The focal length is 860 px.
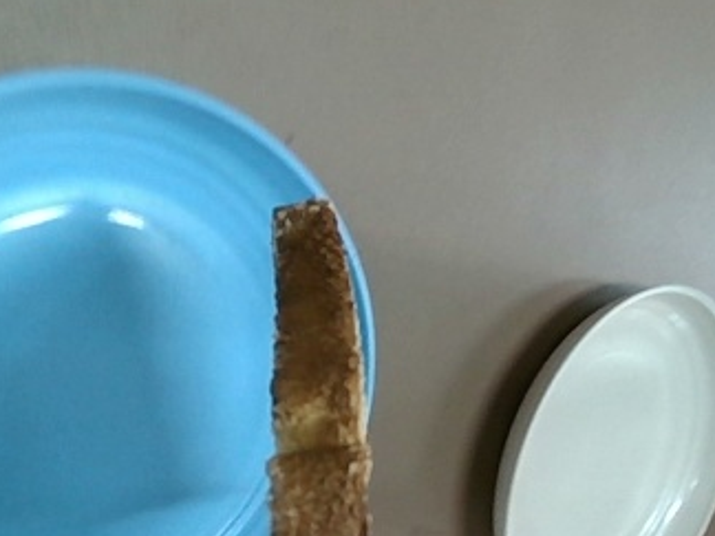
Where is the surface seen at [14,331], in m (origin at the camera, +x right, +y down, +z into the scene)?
(-0.101, 0.019, 0.254)

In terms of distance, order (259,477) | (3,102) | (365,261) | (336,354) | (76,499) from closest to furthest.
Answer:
(336,354) < (3,102) < (76,499) < (259,477) < (365,261)

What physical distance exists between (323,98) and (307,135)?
0.048 feet

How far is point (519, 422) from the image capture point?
395 mm

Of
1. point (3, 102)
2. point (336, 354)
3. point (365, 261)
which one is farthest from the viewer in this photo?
point (365, 261)

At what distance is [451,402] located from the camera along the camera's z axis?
1.261ft

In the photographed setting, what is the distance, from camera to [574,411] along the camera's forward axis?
435 mm

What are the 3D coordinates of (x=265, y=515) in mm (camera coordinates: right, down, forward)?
(-35, 94, 316)

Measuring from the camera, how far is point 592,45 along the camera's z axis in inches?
15.86

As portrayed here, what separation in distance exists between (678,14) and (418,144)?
7.09 inches

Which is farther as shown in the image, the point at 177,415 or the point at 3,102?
the point at 177,415

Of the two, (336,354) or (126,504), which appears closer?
(336,354)

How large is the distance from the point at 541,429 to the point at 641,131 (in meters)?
0.16

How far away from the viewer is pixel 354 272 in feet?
1.05

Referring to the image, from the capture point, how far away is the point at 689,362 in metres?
0.48

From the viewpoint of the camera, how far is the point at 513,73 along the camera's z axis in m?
0.38

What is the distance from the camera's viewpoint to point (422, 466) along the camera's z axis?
380 millimetres

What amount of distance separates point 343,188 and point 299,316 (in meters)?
0.19

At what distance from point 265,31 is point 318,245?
6.39 inches

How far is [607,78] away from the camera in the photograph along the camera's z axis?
1.357 feet

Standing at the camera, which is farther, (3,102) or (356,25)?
(356,25)

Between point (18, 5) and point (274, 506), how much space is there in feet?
0.61

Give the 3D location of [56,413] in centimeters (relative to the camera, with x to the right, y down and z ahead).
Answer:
(-9.4, 4.6, 26.5)
